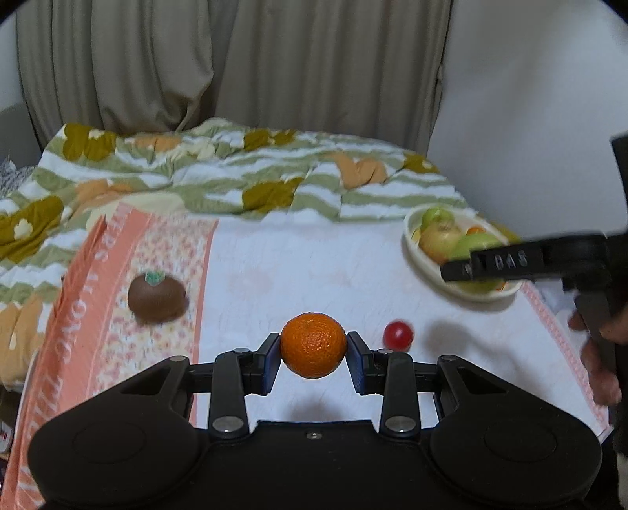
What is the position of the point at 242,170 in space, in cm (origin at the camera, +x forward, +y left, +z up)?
(90.7, 23.8, 33.8)

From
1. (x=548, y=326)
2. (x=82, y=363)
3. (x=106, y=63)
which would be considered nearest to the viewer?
(x=82, y=363)

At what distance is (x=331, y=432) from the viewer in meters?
0.06

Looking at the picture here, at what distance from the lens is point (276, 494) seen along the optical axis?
4.1 centimetres

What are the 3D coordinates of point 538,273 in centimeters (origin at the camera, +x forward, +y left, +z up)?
(11.6, -11.3, 0.0)

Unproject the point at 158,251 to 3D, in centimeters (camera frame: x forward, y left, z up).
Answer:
(34.8, 20.6, 2.9)

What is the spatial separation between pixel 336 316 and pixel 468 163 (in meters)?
1.15

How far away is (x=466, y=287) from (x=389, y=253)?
4.72 inches

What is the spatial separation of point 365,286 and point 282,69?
50.07 inches

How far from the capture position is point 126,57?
811mm

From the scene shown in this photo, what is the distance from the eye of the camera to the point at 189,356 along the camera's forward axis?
0.834 feet

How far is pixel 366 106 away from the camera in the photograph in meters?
1.33

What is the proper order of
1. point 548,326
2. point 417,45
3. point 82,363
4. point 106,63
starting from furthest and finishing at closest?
point 417,45 → point 106,63 → point 548,326 → point 82,363

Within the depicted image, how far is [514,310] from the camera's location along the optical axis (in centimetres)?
34.7

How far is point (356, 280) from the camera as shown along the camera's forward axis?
0.35m

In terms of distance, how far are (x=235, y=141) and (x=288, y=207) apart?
0.53 m

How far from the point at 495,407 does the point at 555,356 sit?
372 millimetres

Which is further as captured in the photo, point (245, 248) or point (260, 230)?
point (260, 230)

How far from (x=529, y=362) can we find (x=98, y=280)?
553 millimetres

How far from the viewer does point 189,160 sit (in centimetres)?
84.4

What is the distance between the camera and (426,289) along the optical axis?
0.36m

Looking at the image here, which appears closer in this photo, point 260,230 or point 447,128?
point 260,230

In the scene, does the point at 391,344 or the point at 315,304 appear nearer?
the point at 391,344
